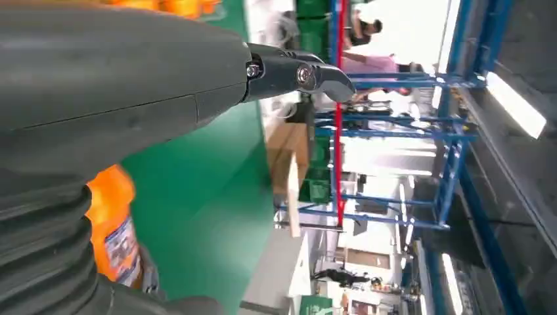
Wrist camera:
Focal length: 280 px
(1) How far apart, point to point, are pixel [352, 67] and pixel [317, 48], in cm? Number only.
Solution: 52.6
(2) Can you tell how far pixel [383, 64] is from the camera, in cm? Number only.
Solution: 254.1
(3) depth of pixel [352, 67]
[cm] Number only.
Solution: 260.0
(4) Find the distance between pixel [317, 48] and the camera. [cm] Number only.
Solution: 222.5
